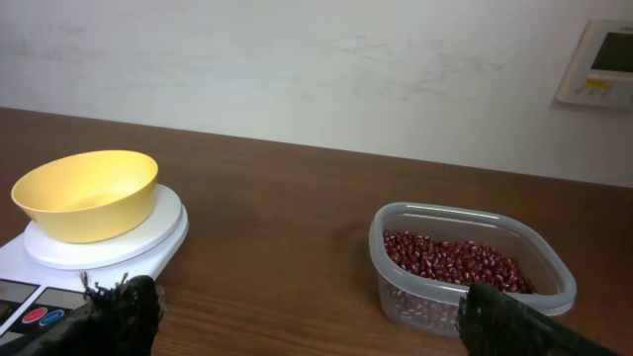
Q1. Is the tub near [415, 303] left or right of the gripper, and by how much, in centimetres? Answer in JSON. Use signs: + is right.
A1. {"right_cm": 8.3}

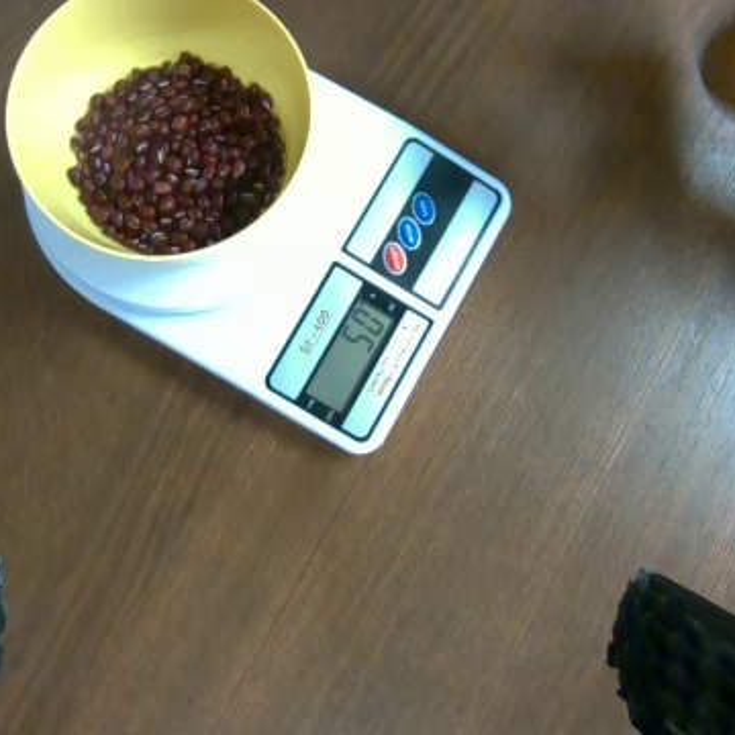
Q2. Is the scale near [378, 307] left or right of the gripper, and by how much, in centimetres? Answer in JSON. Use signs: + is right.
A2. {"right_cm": 2.8}

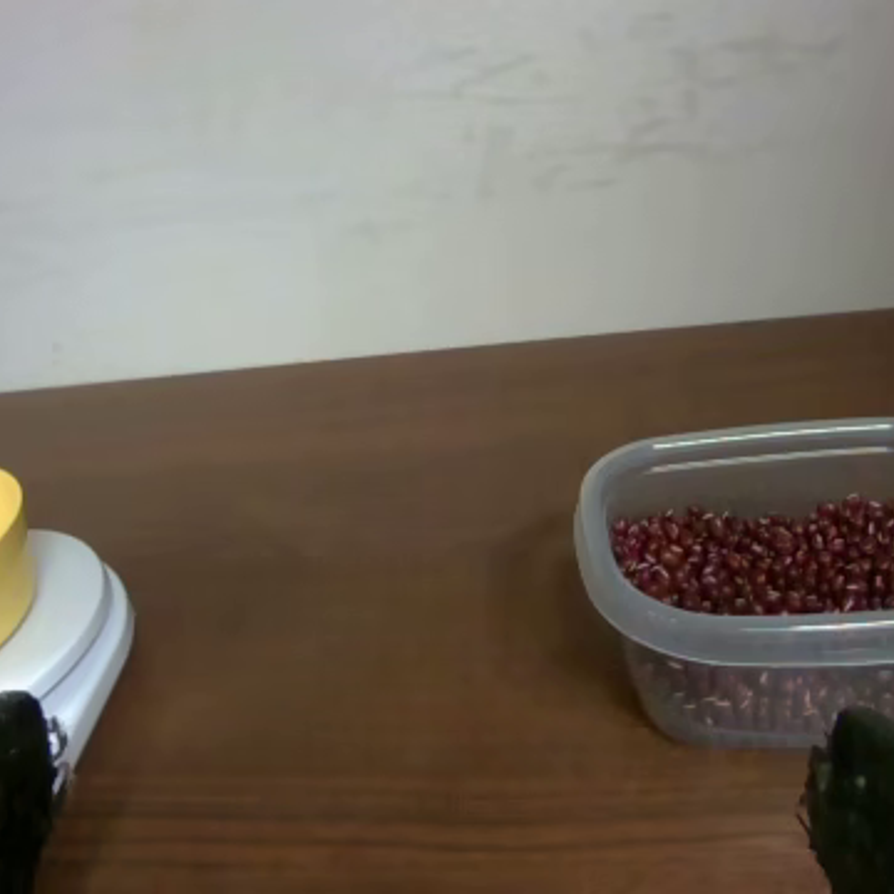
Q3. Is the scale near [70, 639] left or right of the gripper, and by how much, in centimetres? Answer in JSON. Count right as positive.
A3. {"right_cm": -15.1}

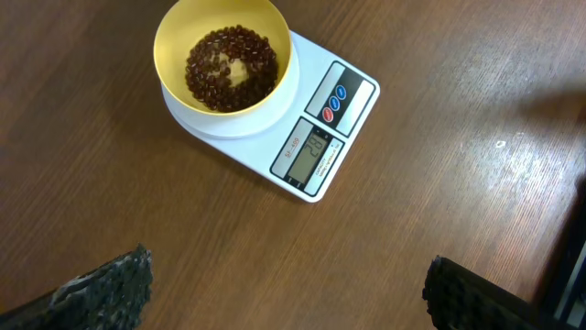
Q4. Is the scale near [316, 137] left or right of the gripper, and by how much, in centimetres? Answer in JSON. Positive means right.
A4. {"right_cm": 2.4}

